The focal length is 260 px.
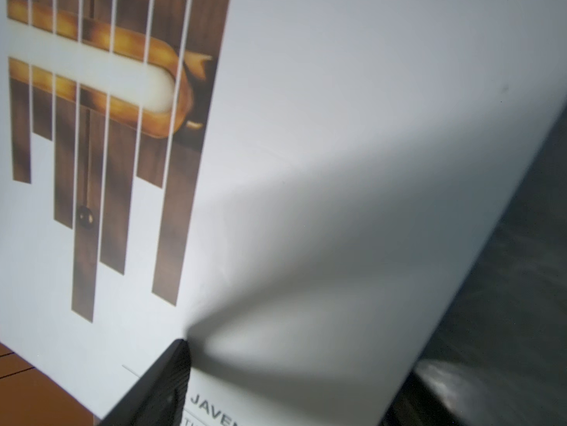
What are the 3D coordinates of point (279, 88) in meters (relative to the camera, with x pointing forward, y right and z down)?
(0.062, -0.001, -0.028)

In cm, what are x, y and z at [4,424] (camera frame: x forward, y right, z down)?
(48.8, -52.2, 36.8)

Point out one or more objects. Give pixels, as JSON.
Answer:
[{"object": "cover", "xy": [315, 178]}]

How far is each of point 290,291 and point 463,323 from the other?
0.171 feet

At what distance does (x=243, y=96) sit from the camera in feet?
0.22

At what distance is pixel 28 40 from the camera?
0.09 metres

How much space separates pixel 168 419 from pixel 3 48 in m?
0.14

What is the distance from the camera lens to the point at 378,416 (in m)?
0.08

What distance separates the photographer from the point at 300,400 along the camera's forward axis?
8.5 centimetres

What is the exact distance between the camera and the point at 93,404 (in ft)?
0.41

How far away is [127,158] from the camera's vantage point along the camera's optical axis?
0.290 feet

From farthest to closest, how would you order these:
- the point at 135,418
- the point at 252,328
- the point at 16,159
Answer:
the point at 16,159, the point at 252,328, the point at 135,418

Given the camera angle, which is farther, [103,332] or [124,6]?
[103,332]

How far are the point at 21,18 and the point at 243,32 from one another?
3.78 inches

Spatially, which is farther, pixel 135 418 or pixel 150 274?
pixel 150 274

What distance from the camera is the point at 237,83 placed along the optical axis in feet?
0.22

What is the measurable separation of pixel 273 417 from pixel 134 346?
0.06m

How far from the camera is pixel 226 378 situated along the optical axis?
93 millimetres
